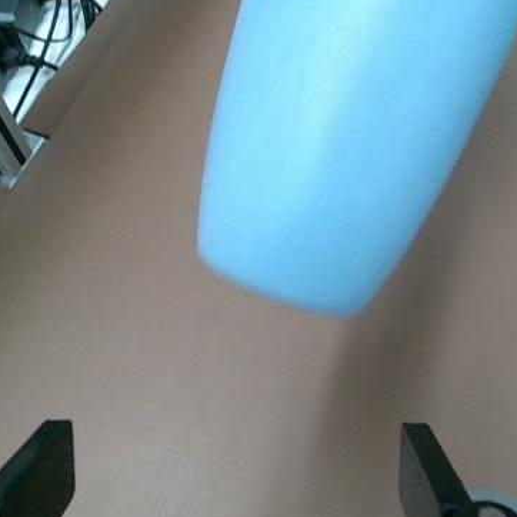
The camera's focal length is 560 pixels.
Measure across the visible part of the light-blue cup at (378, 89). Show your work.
Real size ~ 7.8 cm
Edges: (229, 45), (476, 118)
Size in the image = sqrt((476 - 229)**2 + (118 - 45)**2) = 258 px
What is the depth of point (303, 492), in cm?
46.6
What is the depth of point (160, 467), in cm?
46.9
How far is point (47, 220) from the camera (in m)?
0.57
